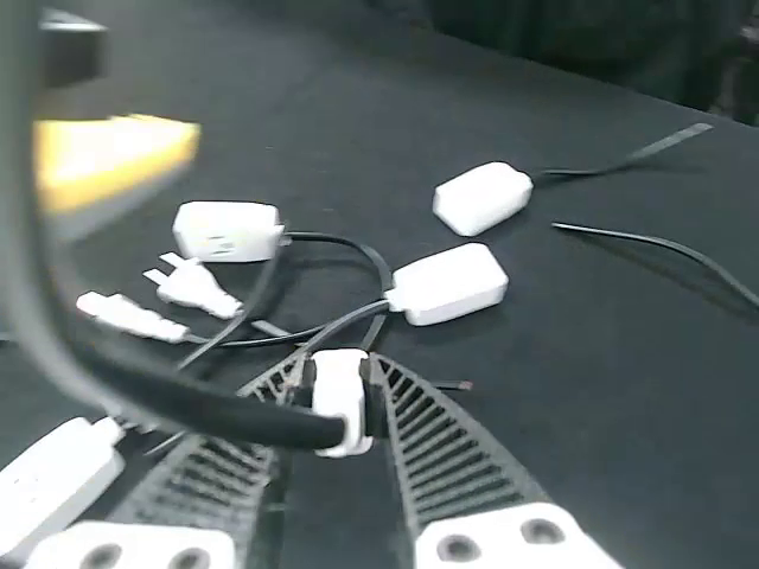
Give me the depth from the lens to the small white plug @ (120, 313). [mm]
271 mm
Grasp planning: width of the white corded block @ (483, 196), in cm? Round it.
3 cm
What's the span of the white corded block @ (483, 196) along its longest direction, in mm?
54 mm
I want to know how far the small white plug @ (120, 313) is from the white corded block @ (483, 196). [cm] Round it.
20 cm
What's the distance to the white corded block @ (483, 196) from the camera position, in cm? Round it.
30 cm
